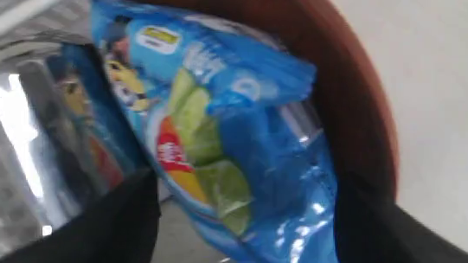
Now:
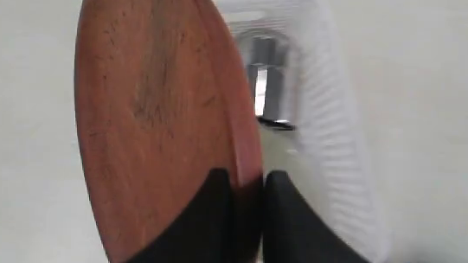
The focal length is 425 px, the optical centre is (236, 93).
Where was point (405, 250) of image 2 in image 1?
out of view
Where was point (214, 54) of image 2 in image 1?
moved
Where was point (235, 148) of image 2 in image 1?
moved
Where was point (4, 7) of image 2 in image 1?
out of view
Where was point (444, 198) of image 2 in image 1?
out of view
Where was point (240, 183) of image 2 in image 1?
moved
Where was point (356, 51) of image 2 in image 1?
out of view
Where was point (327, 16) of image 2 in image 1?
out of view
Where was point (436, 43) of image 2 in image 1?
out of view
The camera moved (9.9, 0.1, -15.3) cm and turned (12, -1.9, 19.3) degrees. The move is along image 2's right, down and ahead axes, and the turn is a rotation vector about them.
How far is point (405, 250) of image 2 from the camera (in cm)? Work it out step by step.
In image 1: out of view, so can't triangulate
Depth ≈ 40.1 cm
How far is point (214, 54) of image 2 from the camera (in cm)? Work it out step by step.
In image 1: it moved, so can't triangulate
Depth ≈ 11.0 cm
